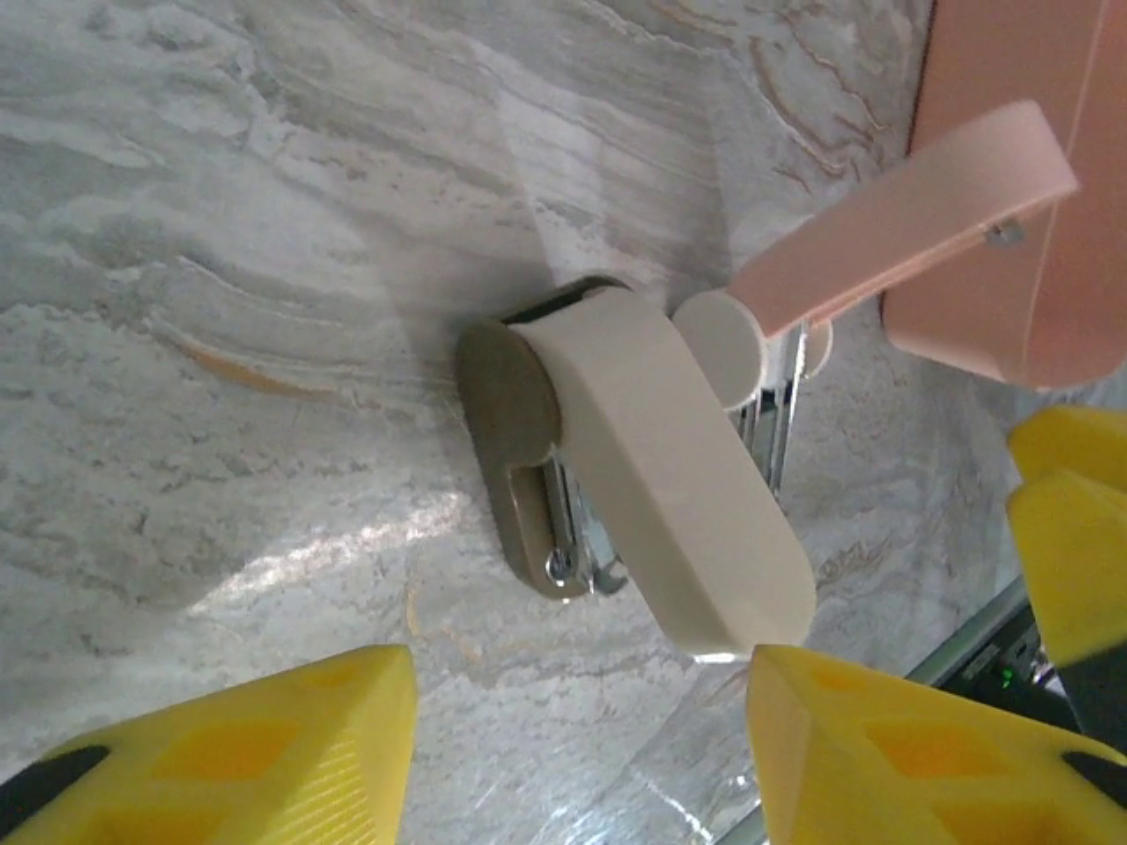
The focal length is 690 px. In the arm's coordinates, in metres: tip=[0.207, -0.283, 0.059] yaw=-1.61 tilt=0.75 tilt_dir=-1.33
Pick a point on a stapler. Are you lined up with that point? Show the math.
Stapler: at (604, 404)
Going straight down, the gripper lands at: (412, 566)
Error right in the picture ~ 0.019 m
Error up in the picture ~ 0.034 m
Picture right, in the arm's axes = (cos(yaw), sin(yaw)) = (cos(-1.61), sin(-1.61)) = (-0.039, -0.999)
Picture up, in the arm's axes = (-sin(yaw), cos(yaw)) = (0.999, -0.039)
Move = error right * picture right + error up * picture up = 0.019 * (-0.039, -0.999) + 0.034 * (0.999, -0.039) = (0.033, -0.020) m
New position = tip + move = (0.207, -0.283) + (0.033, -0.020) = (0.240, -0.303) m
Distance to move = sqrt(0.033**2 + (-0.020)**2) = 0.039 m
Lined up (within 0.02 m)? 0.039 >= 0.02, so no
